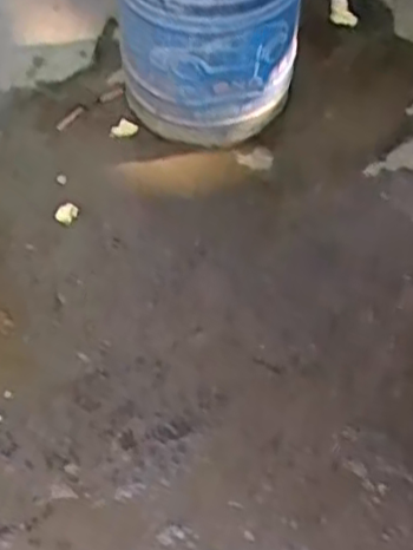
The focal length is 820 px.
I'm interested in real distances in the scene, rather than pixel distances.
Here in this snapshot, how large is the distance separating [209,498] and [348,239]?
42.5 centimetres

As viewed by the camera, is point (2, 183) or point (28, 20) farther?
point (28, 20)

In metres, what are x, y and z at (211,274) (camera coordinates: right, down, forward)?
(0.008, -0.001, 1.161)

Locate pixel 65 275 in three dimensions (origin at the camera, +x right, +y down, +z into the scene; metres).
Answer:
(-0.200, 0.001, 1.170)

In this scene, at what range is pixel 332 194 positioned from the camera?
4.073 feet

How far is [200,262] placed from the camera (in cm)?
116.1

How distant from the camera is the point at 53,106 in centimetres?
133.2

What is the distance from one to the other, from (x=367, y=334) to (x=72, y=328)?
1.330 feet

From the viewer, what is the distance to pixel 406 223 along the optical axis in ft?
4.121

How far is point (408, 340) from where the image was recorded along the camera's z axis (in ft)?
3.683

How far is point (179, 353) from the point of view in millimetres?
1099

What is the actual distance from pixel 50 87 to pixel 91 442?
0.612m

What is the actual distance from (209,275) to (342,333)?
20.2cm

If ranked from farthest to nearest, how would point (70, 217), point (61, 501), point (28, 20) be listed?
point (28, 20) > point (70, 217) > point (61, 501)

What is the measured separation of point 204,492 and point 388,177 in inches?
22.66

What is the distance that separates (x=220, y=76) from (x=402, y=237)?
1.185 feet

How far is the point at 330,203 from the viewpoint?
1221 mm

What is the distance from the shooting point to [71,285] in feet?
3.818

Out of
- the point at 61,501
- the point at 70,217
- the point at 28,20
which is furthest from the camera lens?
the point at 28,20

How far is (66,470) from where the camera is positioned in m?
1.019

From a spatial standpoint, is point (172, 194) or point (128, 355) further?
point (172, 194)

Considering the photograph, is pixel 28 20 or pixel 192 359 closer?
pixel 192 359

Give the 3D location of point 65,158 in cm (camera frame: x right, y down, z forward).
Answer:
(-21.7, -17.9, 127.3)
